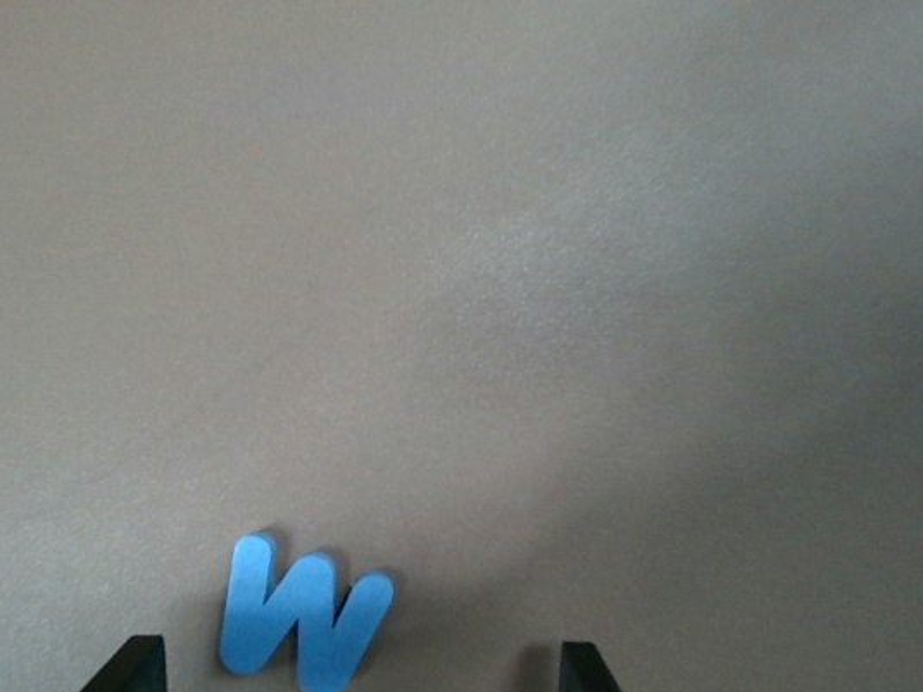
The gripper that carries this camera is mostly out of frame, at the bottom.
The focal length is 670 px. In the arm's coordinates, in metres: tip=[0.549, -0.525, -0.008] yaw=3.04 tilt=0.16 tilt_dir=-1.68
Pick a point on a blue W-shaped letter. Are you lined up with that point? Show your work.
Blue W-shaped letter: pixel (264, 611)
Going straight down, the gripper lands at: (363, 674)
Gap right in the picture ≈ -0.022 m
Gap up in the picture ≈ 0.018 m
Picture right, in the arm's axes = (cos(yaw), sin(yaw)) = (cos(3.04), sin(3.04)) = (-0.995, 0.101)
Picture up, in the arm's axes = (-sin(yaw), cos(yaw)) = (-0.101, -0.995)
Move = gap right × picture right + gap up × picture up = -0.022 × (-0.995, 0.101) + 0.018 × (-0.101, -0.995) = (0.020, -0.020) m
Goal = tip + move = (0.549, -0.525) + (0.020, -0.020) = (0.569, -0.545) m
Length of the move = √(0.020² + (-0.020)²) = 0.028 m
Lined up (within 0.02 m)? 0.028 ≥ 0.02, so no
